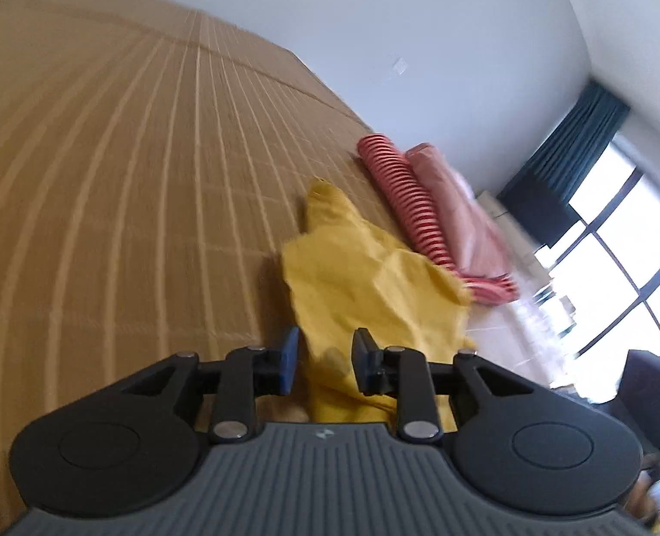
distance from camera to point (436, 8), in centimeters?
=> 134.2 centimeters
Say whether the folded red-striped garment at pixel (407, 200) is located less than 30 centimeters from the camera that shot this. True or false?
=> False
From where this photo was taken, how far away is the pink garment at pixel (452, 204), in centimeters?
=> 37.0 centimeters
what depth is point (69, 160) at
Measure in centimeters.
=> 14.8 centimeters
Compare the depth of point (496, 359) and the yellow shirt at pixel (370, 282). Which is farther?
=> Point (496, 359)
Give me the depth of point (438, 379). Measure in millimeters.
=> 95 millimeters
